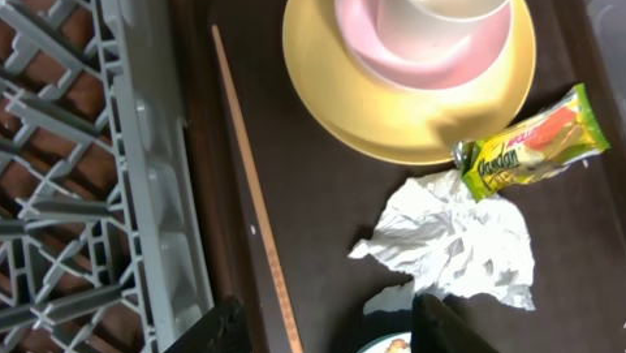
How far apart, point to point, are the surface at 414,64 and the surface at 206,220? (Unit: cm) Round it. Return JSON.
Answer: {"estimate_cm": 18}
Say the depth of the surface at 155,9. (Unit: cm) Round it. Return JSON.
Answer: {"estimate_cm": 28}
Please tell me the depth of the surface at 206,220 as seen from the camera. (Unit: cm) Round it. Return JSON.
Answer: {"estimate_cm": 29}
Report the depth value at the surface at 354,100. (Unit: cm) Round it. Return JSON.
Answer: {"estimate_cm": 31}
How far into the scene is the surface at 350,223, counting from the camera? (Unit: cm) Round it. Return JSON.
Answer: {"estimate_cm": 30}
